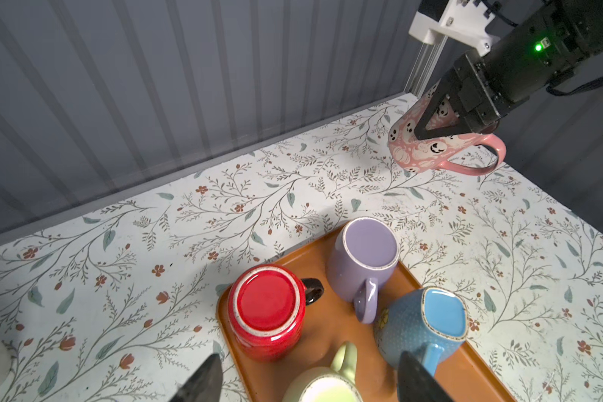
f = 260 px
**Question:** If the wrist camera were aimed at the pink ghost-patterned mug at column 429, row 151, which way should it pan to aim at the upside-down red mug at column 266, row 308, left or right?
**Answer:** left

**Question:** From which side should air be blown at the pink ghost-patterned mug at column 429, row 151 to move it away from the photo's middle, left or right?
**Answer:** left

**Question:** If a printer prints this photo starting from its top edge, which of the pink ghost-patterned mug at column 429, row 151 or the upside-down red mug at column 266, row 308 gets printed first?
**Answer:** the pink ghost-patterned mug

